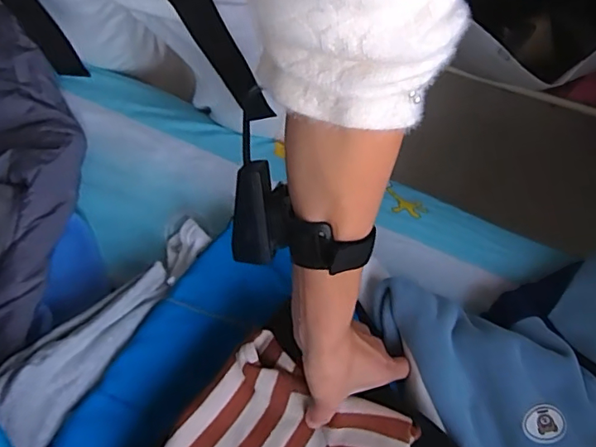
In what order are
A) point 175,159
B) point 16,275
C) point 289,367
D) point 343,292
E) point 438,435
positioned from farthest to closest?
point 175,159, point 16,275, point 289,367, point 438,435, point 343,292

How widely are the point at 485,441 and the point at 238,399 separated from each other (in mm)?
225

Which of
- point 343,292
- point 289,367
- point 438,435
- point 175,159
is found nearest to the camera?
point 343,292

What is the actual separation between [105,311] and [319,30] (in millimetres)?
425

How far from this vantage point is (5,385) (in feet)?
1.706

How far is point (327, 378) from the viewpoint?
0.413m

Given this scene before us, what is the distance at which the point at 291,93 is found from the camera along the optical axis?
0.913ft

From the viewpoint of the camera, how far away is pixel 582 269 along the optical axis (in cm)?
54.6

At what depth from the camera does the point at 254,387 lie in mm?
480

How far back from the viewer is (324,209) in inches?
12.71

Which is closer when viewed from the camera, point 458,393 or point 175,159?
point 458,393

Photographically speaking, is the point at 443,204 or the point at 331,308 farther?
the point at 443,204

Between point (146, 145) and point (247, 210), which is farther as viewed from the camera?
point (146, 145)

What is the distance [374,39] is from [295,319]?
0.789 feet

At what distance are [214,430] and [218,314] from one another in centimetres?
12.1

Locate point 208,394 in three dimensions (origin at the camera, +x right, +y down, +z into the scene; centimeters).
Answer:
(-7.4, 15.2, 48.8)

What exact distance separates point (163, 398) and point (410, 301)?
259 mm

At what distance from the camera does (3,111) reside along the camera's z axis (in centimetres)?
68.8

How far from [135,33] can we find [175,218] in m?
0.260

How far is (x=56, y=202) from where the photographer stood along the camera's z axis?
0.630m

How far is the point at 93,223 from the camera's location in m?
0.673

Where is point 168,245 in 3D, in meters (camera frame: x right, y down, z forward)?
(-0.142, 0.025, 0.639)

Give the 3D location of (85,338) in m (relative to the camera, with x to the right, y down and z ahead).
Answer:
(-0.198, 0.111, 0.555)
